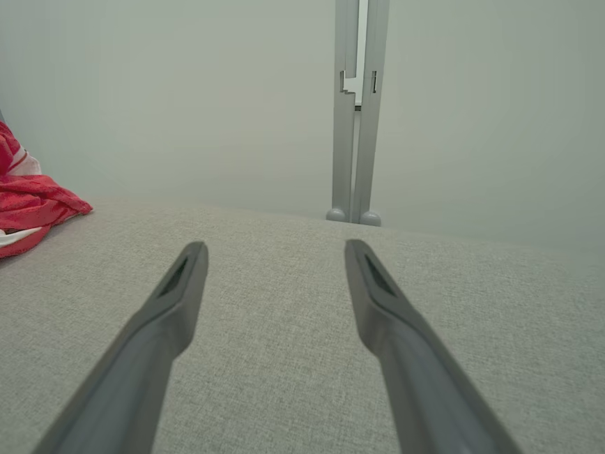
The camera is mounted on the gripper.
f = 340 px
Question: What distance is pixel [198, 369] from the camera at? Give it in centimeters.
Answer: Approximately 21.8 cm

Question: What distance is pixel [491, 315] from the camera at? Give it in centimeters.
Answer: Approximately 26.6 cm

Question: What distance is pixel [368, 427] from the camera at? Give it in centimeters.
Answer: Approximately 19.0 cm

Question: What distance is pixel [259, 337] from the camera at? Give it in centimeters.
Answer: Approximately 24.0 cm

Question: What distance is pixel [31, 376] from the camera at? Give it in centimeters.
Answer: Approximately 21.1 cm

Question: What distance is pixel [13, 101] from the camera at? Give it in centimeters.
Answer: Approximately 83.7 cm

